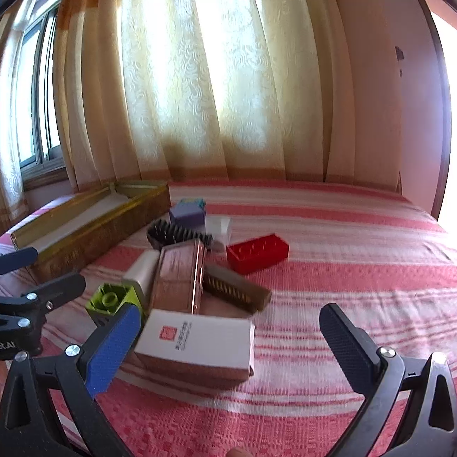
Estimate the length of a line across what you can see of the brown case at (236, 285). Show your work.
Actual span ≈ 2.7 cm
Edge pixels: (228, 302), (241, 275)
Span in pixels = √((241 - 228)² + (302 - 275)²) = 30 px
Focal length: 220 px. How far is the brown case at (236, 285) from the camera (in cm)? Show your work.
Distance from the camera = focal length × actual span / span in pixels = 220 × 2.7 / 30 = 19.8 cm
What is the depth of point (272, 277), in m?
0.220
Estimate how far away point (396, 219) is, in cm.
33.7
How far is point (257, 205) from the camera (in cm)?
40.2
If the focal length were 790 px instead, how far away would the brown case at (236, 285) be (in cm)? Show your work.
Distance from the camera = focal length × actual span / span in pixels = 790 × 2.7 / 30 = 71.1 cm
